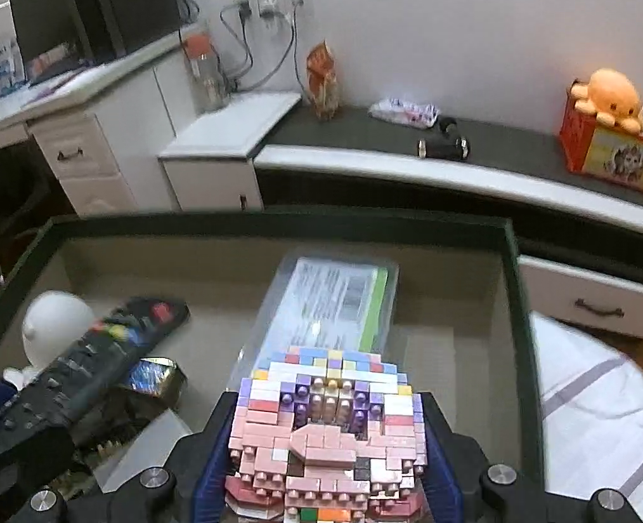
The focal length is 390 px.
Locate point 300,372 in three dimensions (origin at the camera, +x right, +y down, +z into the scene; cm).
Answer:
(-0.6, 3.0, 10.2)

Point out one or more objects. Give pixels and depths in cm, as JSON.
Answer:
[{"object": "remote", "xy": [78, 378], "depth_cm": 11.6}, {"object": "box", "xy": [519, 315], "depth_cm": 14.0}]

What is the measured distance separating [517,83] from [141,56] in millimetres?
1027

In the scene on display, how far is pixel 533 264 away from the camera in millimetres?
827

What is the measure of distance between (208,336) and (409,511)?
0.510 ft

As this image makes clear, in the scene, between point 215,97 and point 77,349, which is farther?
point 215,97

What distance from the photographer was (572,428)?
146 millimetres

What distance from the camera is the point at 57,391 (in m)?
0.109

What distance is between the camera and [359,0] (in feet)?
3.000

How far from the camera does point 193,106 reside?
1.132 metres

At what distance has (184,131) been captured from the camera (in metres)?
1.099

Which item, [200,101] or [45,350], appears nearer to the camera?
[45,350]

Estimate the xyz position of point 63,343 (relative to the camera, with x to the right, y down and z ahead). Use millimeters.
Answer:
(-121, 35, 152)

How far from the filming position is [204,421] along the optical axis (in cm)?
17.2

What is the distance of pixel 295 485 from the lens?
77mm

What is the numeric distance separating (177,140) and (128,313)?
1.047 metres

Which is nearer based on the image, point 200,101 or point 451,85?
point 451,85

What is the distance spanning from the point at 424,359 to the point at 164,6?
4.044 ft
